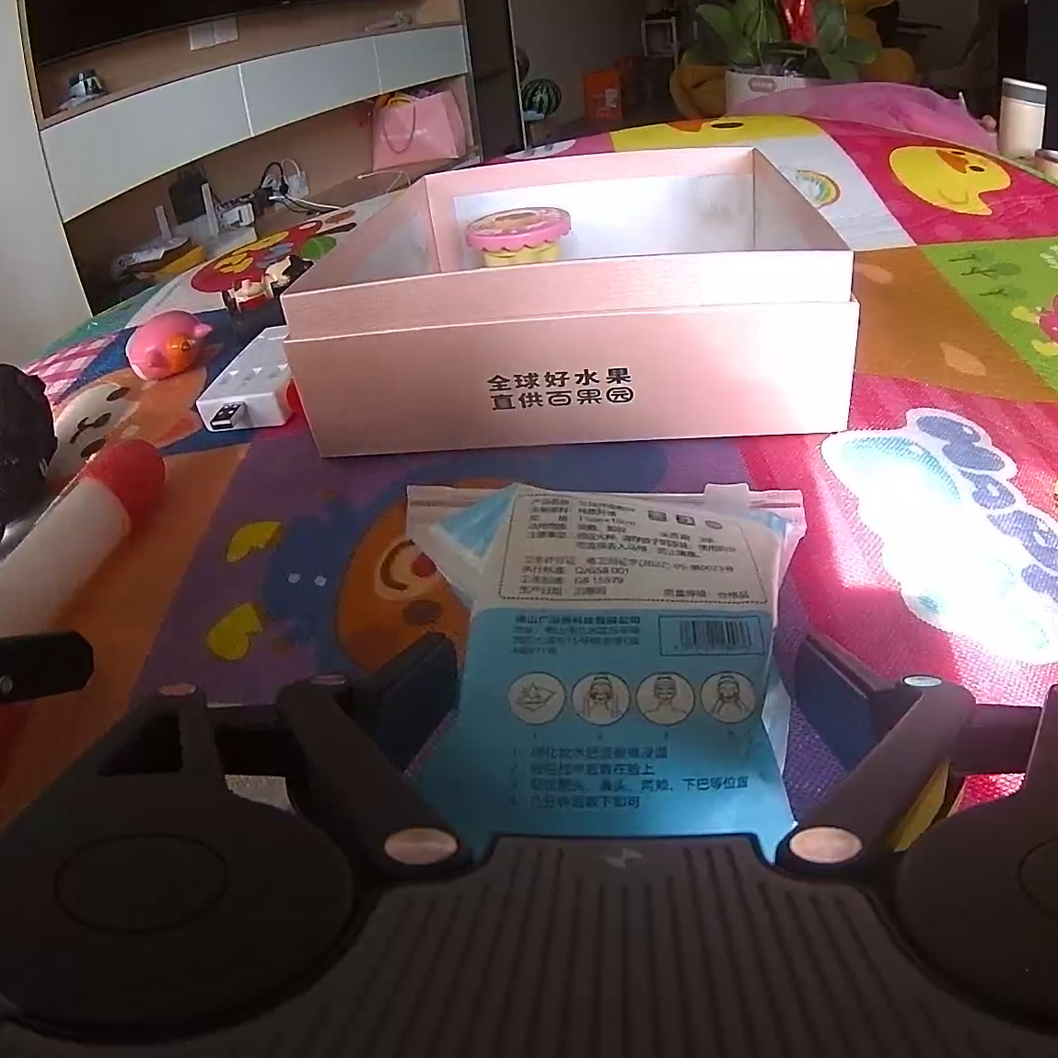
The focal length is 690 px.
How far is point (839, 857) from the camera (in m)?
0.054
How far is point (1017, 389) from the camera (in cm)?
30.7
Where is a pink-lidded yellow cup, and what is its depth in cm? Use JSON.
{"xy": [508, 237], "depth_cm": 31.7}
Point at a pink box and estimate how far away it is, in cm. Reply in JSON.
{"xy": [697, 308], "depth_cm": 21.1}
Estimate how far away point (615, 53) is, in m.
4.276
